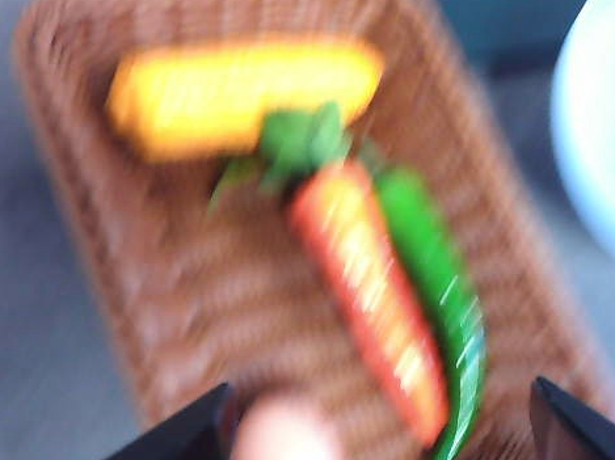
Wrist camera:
Looking at the small smooth pinkish egg and the brown woven wicker basket, the camera sits closer to the small smooth pinkish egg.
From the viewpoint of this photo, the orange-red pepper-like vegetable is twenty-eight centimetres away.
The distance from the camera to the green pepper comes out to thirty centimetres.
